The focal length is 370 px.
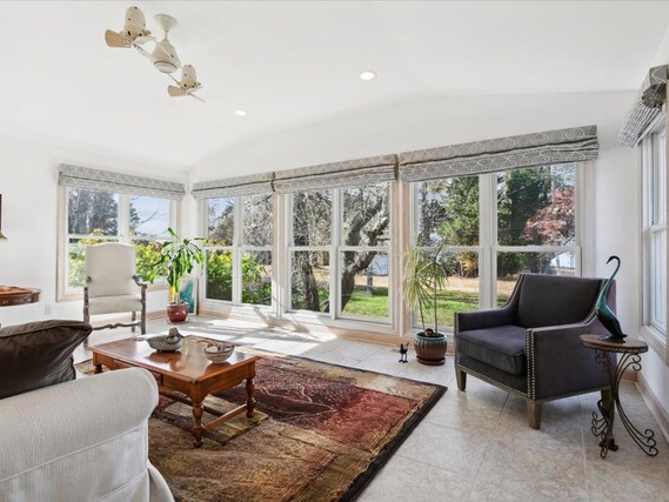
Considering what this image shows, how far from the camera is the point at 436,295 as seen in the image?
3866 mm

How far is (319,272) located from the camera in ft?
16.3

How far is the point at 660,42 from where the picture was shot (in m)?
2.39

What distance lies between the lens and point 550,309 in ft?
9.31

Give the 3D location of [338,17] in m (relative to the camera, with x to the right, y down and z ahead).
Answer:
(0.03, -1.68, 2.66)

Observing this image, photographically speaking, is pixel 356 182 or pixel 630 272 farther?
pixel 356 182

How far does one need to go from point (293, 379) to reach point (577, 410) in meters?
2.11

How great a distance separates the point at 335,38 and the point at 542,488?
317 centimetres

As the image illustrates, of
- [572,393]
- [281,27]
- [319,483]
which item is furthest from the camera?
[281,27]

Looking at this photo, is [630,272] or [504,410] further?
[630,272]

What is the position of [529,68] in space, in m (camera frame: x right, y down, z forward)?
(1.58, -1.48, 3.02)

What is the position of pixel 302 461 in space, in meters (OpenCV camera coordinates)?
(-0.17, 1.11, 1.96)

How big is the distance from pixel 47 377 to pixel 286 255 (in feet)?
13.1

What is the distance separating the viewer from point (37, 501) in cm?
103

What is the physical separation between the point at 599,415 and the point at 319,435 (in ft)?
6.24

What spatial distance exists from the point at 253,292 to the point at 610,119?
15.3 feet

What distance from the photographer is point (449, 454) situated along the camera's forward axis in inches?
80.8

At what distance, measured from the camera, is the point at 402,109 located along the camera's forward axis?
4.20m

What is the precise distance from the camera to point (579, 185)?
11.3 ft

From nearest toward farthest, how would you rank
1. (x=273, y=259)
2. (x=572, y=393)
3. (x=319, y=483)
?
(x=319, y=483) < (x=572, y=393) < (x=273, y=259)

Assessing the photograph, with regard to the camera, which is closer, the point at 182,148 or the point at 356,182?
the point at 356,182

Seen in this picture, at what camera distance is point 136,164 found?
5480 millimetres

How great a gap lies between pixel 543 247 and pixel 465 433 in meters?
2.10
